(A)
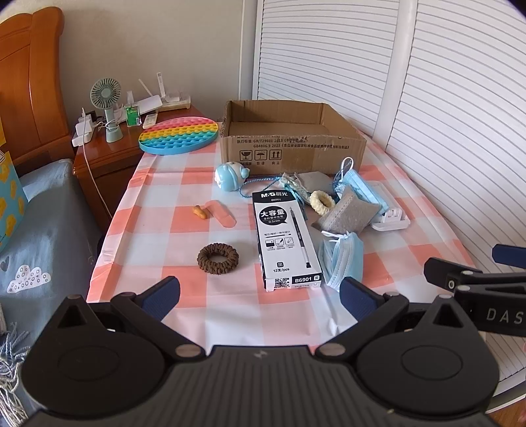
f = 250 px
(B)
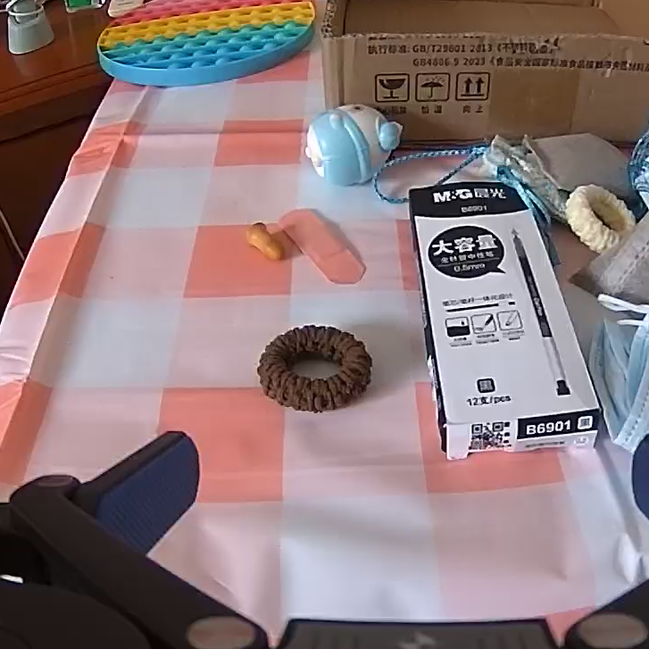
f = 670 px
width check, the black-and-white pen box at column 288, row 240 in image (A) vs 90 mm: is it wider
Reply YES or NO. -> NO
